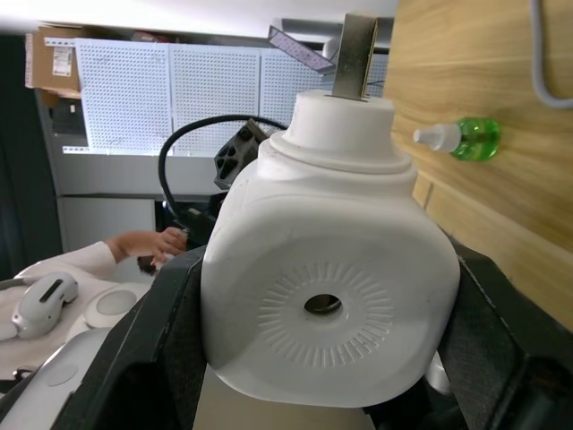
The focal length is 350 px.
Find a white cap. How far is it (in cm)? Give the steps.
Pixel: (444, 136)
Edge pixels: (414, 137), (460, 137)
Size in pixels = 460 - 414 = 46 px
True size: about 4.4 cm
Distance = focal length * true size / size in pixels = 350 * 4.4 / 46 = 33.5 cm
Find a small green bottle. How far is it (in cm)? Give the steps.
Pixel: (470, 139)
Edge pixels: (457, 122), (457, 158)
Size in pixels = 158 - 122 = 36 px
True size: about 3.6 cm
Distance = focal length * true size / size in pixels = 350 * 3.6 / 36 = 35.0 cm
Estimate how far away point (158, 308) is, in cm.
6.7
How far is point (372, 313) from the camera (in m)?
0.079
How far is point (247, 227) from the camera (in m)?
0.068
